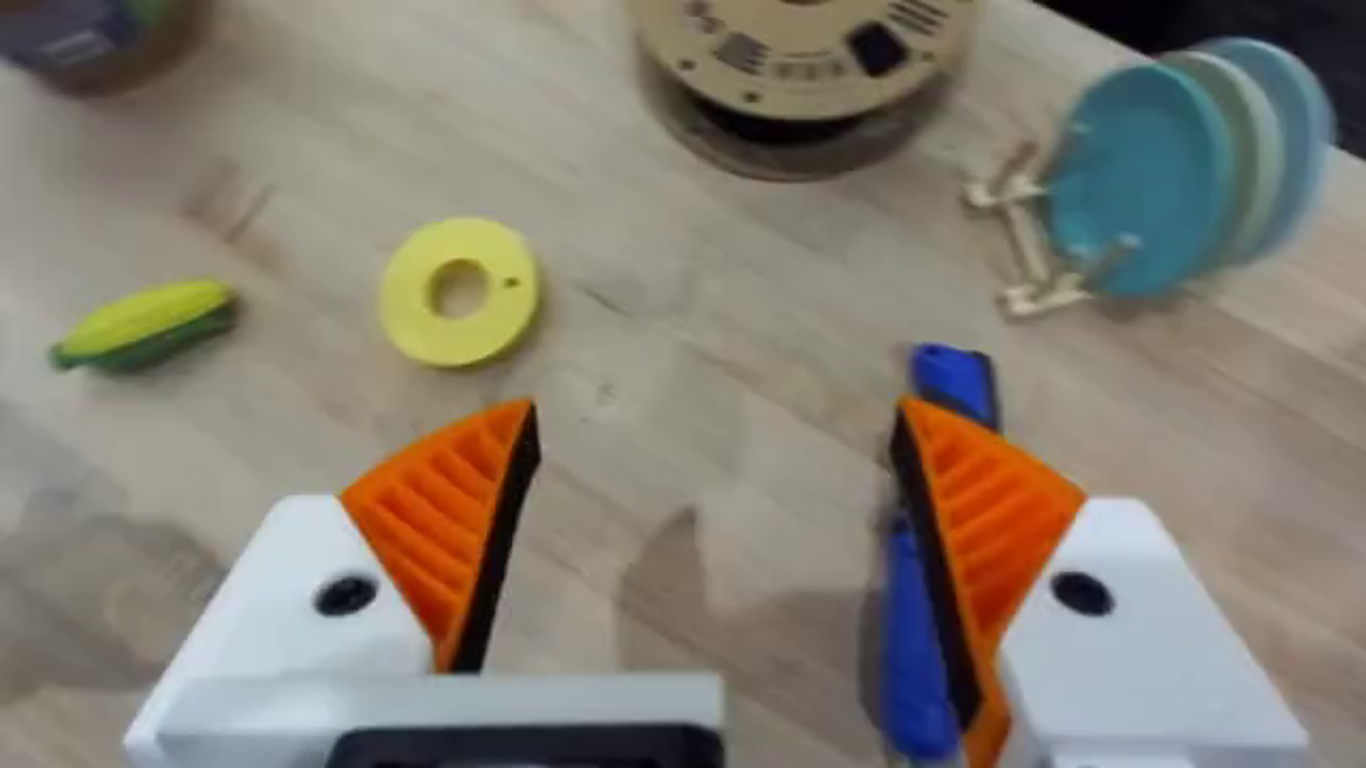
[request] What's the minimum gripper opening that fits around the vegetable? (Unit: inches)
[reply] ~1.6 in.
[request] How far is the screwdriver from where the picture was taken? (Unit: inches)
[reply] ~15.7 in.
[request] Need depth of the vegetable from the camera. (Unit: inches)
[reply] ~16.7 in.
